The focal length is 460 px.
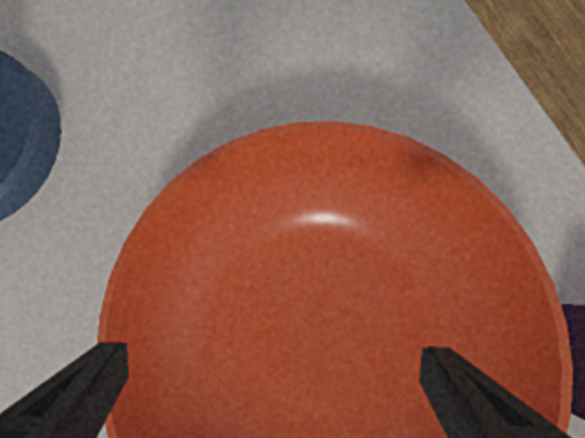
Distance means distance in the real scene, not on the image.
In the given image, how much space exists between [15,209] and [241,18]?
145 millimetres

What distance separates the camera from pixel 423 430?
178 millimetres

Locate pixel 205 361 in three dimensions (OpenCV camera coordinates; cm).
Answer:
(-3.6, 5.7, 18.8)

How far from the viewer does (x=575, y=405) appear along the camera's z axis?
15.9 centimetres

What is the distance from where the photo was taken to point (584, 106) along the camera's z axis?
3.349ft

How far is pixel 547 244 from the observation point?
0.20 metres

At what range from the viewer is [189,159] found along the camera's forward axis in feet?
0.69

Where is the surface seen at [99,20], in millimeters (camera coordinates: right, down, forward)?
(-102, -105, 227)

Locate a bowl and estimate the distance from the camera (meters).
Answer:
(320, 332), 0.191 meters

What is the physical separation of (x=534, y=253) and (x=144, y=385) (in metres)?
0.14

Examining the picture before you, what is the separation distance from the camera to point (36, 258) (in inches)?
8.21

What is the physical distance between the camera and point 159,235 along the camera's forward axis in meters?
0.17

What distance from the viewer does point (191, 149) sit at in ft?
0.70

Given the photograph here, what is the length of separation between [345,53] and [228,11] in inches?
2.51
